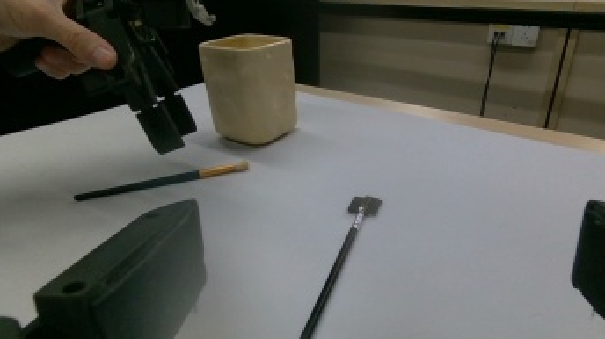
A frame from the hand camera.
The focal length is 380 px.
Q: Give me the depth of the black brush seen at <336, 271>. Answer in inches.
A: 10.1 in
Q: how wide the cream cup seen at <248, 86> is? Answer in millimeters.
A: 99 mm
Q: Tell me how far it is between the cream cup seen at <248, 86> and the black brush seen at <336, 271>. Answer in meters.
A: 0.239 m
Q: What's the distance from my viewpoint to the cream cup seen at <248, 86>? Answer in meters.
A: 0.402 m
